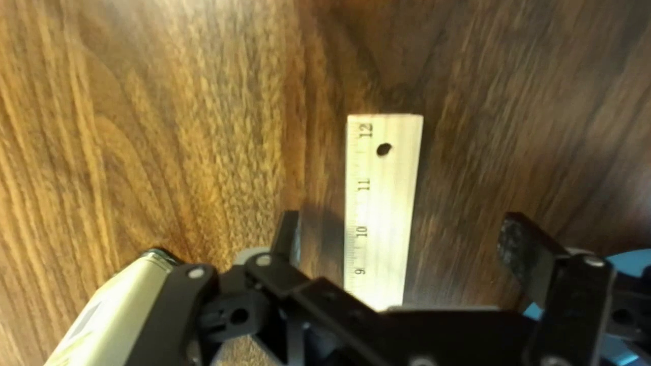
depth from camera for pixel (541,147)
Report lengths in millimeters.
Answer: Somewhere near 167 mm.
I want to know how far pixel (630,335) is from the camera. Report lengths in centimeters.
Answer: Depth: 11.4 cm.
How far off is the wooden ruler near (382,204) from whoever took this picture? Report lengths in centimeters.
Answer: Looks like 17.3 cm.
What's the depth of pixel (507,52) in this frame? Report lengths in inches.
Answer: 5.8 in from the camera.
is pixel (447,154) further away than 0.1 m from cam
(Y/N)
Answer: Y
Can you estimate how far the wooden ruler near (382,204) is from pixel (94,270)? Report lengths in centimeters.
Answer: 14.7 cm or so.
